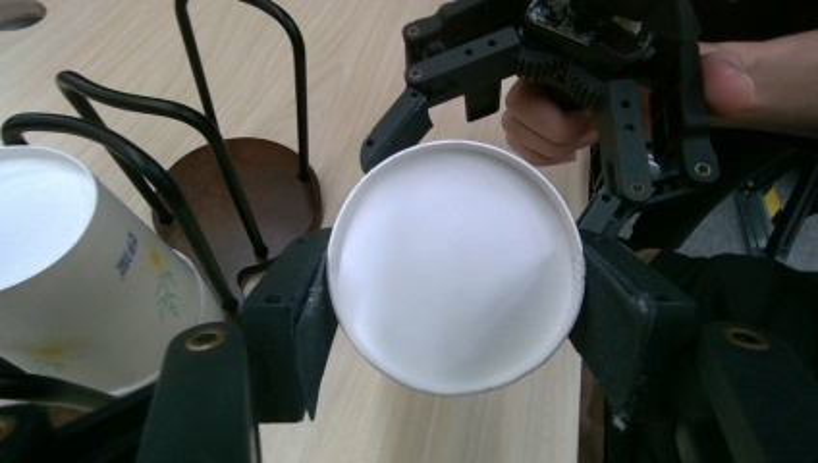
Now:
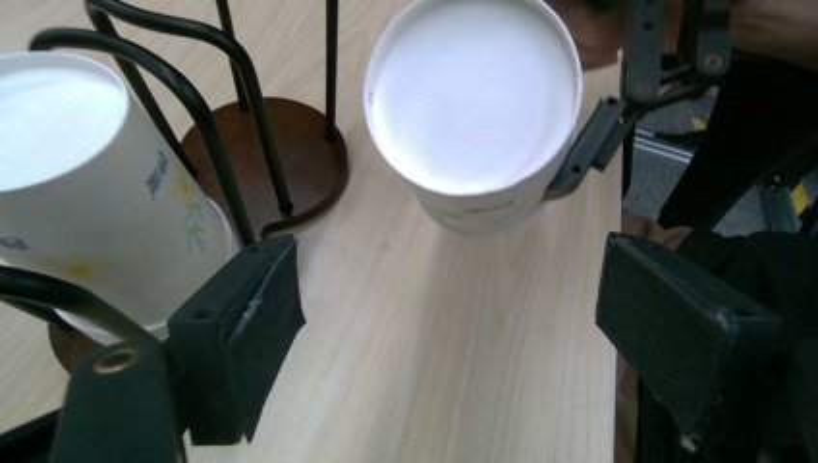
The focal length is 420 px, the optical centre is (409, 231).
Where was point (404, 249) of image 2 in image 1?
hidden
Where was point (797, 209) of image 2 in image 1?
[770, 213]
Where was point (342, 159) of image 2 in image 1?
[316, 198]
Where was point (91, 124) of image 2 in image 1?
[61, 218]
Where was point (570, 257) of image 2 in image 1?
hidden
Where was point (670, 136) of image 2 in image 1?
hidden
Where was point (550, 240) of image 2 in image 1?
hidden
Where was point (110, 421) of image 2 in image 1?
on the gripper
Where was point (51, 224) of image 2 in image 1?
[23, 317]
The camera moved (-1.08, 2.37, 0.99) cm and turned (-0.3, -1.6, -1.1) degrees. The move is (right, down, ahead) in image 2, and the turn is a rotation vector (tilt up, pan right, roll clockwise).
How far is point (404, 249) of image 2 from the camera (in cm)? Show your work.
Match in image 1: hidden, so can't triangulate
Estimated depth: about 26.1 cm
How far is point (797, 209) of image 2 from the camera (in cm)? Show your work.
Match in image 1: (770, 213)
Lens distortion: small
With the camera's turn undone = (770, 213) rotated by (0.3, 1.6, 1.1) degrees = (791, 218)
Shift in y = 218 - 209 = 9 px, too small to triangulate
Estimated depth: about 120.9 cm
